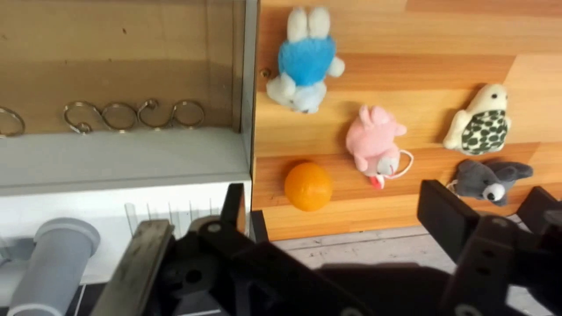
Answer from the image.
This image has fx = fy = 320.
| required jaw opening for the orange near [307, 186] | 4.2 centimetres |
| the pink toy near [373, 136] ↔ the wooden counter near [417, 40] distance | 8.0 centimetres |
